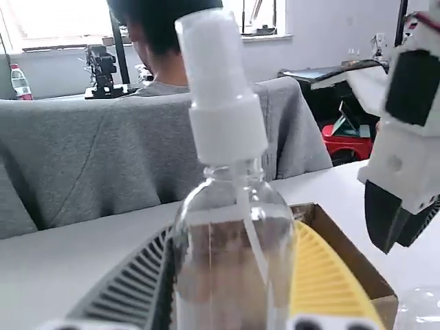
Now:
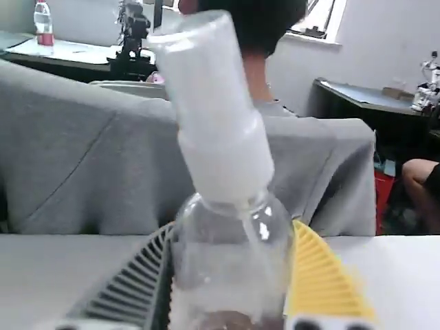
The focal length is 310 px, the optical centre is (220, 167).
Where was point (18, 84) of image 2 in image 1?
[31, 107]
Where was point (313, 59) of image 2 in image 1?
[271, 55]
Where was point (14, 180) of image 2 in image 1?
[43, 182]
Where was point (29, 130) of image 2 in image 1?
[46, 139]
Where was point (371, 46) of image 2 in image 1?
[320, 29]
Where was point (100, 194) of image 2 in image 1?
[108, 179]
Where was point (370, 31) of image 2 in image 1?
[315, 16]
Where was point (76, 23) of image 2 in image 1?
[48, 79]
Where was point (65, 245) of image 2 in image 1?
[92, 226]
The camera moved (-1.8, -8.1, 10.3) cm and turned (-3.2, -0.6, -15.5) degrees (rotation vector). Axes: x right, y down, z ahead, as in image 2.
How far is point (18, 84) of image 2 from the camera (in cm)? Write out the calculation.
In image 1: (31, 107)
Lens distortion: small
Without the rotation = (31, 107) rotated by (3.2, 0.6, 15.5) degrees = (58, 41)
Shift in y = 41 - 84 = -43 px
Pixels from centre = 41 - 167 = -126 px
Depth = (focal length * move down - pixels from centre * move ahead) / shift = (310 * (-8.1) - (-126) * 10.3) / (-43) = (-2511 - (-1297.8)) / (-43) = -1213.2 / (-43) = 28.2 cm
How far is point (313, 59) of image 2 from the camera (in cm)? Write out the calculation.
In image 1: (271, 55)
Lens distortion: small
Without the rotation = (271, 55) rotated by (3.2, 0.6, 15.5) degrees = (307, 54)
Shift in x = 307 - 313 = -6 px, too small to triangulate
Estimated depth: about 231.1 cm
